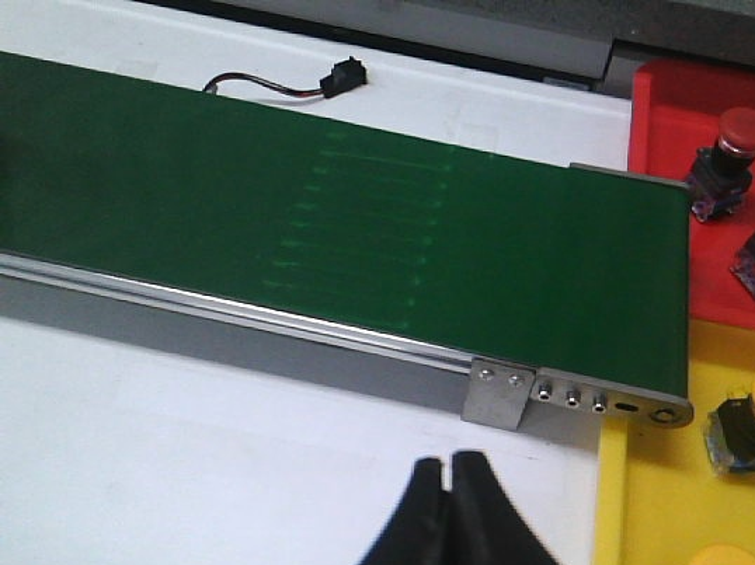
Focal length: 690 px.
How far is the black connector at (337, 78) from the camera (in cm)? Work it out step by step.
Actual size ≈ 3.9 cm
Endpoints: (320, 86), (364, 68)
Size in the image = √((364 − 320)² + (86 − 68)²) = 48 px
Distance from the camera = focal length × actual size / size in the image = 690 × 3.9 / 48 = 56.1 cm
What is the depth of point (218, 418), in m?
0.397
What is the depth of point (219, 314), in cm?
36.4
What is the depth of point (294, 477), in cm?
38.1
